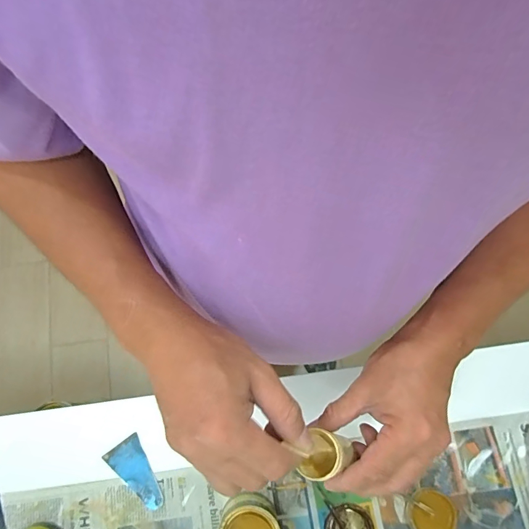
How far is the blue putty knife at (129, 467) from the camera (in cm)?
51.4
